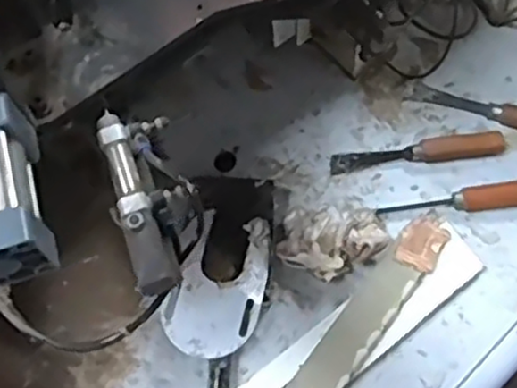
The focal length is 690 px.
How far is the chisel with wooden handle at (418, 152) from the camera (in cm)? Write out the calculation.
Edge pixels: (330, 162), (505, 140)
Physical size ~ 23.4 cm
Size in the image = sqrt((505 - 330)**2 + (162 - 140)**2) = 176 px
Depth = focal length * physical size / size in the image = 690 * 23.4 / 176 = 91.7 cm
